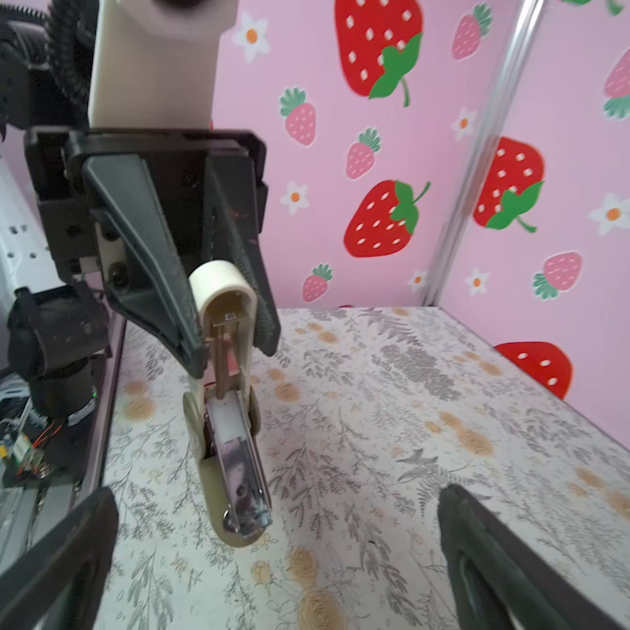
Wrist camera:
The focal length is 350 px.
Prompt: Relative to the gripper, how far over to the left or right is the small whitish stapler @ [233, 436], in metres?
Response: left: 0.017

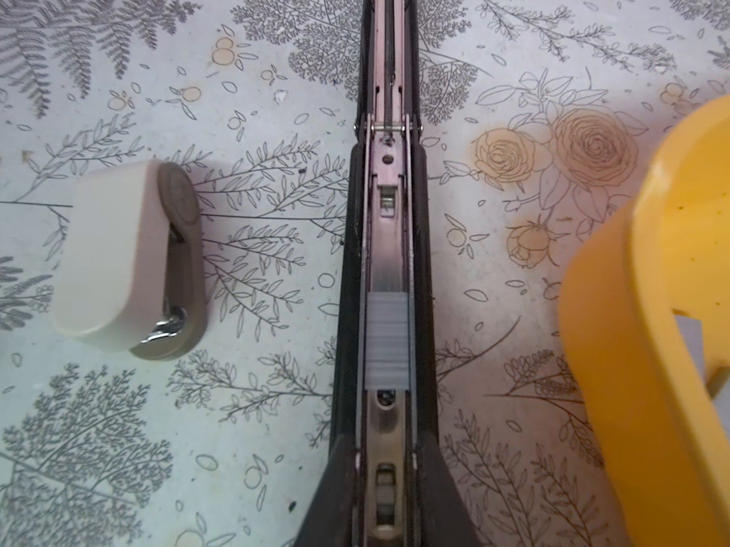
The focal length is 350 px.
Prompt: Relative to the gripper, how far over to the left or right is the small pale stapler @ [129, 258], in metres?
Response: left: 0.074

